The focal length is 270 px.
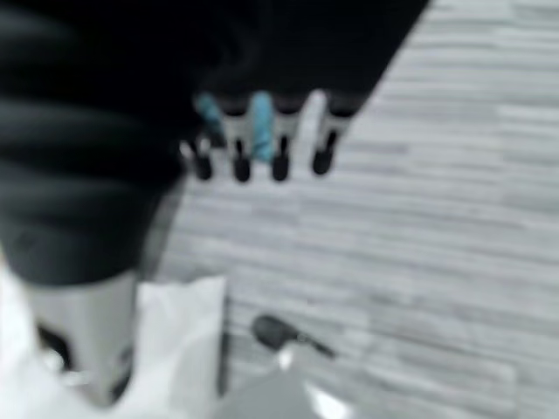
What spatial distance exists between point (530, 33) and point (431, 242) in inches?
26.02

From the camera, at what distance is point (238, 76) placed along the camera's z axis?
0.078 metres

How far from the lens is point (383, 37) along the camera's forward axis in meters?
0.071

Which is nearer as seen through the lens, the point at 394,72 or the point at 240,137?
the point at 240,137

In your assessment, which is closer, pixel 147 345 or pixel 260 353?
pixel 147 345

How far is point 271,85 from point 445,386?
2.056ft

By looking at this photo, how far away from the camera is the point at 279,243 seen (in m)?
0.646

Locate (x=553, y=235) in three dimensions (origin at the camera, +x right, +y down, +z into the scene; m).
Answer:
(0.575, 0.025, 0.547)

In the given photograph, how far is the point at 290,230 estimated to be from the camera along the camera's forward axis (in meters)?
0.653

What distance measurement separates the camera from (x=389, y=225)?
2.020 feet

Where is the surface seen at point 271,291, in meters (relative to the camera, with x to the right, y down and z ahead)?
(0.011, 0.153, 0.610)

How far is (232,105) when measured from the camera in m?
0.116

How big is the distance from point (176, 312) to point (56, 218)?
48.9cm

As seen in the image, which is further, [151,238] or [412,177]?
[151,238]

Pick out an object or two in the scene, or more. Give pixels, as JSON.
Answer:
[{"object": "white cushion", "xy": [184, 324]}]

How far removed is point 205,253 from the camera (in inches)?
26.42

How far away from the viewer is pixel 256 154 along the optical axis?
72.6 centimetres

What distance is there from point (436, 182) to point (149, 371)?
692 mm
